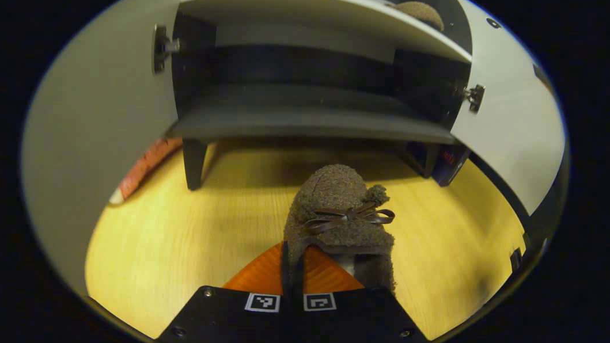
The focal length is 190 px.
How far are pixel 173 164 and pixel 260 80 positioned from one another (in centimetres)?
28.3

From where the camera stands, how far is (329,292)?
0.077m

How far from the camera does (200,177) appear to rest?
242 mm

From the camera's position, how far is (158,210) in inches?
7.87

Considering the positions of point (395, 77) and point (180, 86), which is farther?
point (395, 77)

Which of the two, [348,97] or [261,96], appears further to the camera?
[348,97]

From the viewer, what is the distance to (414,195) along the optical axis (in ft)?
0.995

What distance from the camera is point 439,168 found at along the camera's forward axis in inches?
13.03

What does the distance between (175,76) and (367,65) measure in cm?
44.2

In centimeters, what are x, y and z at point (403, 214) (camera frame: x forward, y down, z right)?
(26.4, 8.1, 16.2)

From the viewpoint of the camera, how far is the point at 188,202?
0.742 ft

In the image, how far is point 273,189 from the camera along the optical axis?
27.3 centimetres

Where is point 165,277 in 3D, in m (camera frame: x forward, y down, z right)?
(0.130, 0.142, -0.156)

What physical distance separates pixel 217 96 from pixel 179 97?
0.330 ft

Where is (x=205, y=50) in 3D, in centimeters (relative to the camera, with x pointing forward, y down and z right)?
(22.7, -25.1, -17.6)

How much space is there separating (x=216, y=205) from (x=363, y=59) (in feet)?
1.615

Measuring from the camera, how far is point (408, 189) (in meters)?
0.317

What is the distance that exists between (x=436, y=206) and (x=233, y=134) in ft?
1.213

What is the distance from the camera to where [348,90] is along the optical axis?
39.7cm

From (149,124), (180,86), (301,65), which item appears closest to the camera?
(149,124)

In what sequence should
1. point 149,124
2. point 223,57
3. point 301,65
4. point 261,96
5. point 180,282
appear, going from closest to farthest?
point 149,124
point 180,282
point 261,96
point 223,57
point 301,65

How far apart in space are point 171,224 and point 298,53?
1.478 ft
